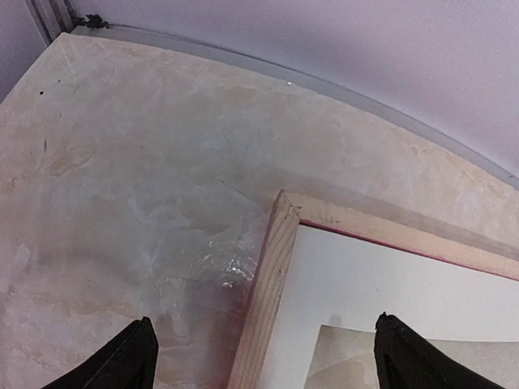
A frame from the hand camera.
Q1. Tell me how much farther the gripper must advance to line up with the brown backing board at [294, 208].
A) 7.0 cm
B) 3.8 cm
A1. A

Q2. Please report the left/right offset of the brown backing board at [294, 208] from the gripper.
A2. Right 1.7 cm.

